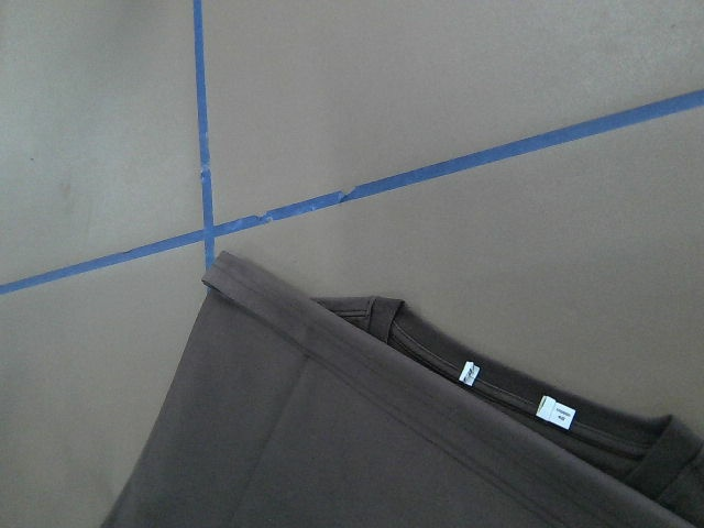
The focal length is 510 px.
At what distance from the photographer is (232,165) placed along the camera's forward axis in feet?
1.436

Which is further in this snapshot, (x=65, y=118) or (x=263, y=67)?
(x=65, y=118)

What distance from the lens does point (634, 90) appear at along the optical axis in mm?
319

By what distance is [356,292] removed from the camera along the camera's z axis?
1.212 feet

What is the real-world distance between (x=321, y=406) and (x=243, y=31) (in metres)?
0.338

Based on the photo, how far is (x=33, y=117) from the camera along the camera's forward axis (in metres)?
0.568

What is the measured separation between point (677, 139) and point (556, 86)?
0.081 m

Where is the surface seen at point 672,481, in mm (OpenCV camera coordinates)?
(172, 118, 273)

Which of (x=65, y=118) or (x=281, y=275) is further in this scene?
(x=65, y=118)

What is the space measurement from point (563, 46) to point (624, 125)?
0.071m

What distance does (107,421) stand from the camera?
1.444ft

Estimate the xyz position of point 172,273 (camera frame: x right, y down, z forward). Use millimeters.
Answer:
(-158, 10, 443)

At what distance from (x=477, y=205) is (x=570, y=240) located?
6.3 cm

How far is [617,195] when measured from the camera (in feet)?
1.021

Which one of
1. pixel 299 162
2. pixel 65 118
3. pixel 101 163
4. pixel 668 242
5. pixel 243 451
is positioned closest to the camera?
pixel 668 242

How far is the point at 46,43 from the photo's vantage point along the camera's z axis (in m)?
0.585

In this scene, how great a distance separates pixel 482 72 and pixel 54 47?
49.5cm

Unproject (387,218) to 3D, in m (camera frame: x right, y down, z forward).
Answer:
(0.025, -0.032, 0.370)

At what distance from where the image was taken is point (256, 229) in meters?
0.415

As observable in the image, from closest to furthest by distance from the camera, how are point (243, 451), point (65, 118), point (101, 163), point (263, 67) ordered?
1. point (243, 451)
2. point (263, 67)
3. point (101, 163)
4. point (65, 118)

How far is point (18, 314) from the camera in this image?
514 mm

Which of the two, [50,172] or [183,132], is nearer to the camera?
[183,132]

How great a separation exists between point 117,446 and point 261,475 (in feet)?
0.484
